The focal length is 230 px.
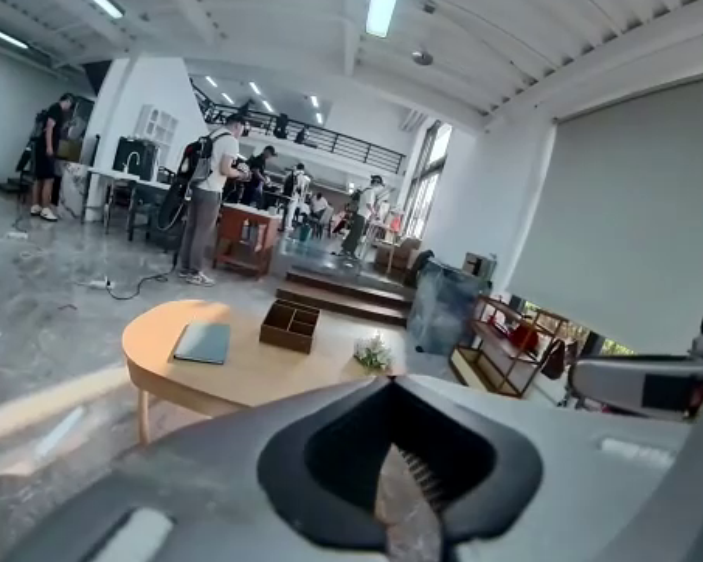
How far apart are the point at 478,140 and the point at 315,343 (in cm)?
328.4

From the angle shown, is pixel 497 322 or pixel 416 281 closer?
pixel 497 322

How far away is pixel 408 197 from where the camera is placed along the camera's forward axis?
472.2 cm

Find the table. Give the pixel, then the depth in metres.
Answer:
[239, 376], 0.643 metres

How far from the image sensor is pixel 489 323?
1772 mm

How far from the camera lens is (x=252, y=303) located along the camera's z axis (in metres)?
2.08

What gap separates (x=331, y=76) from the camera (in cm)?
218.0

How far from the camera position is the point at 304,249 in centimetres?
389.7

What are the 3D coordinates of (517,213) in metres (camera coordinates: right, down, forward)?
(1.467, -0.588, 1.711)

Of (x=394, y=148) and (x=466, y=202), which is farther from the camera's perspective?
(x=394, y=148)

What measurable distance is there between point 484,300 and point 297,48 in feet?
11.33

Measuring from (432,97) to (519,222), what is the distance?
75.85 inches

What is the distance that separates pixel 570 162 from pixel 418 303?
1888 mm

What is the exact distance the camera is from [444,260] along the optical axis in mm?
2945

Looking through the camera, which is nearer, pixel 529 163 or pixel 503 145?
pixel 529 163

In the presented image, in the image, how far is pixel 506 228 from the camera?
1831mm

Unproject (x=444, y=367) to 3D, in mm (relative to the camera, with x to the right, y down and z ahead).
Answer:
(760, 737, 1821)

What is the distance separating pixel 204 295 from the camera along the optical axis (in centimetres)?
191.1
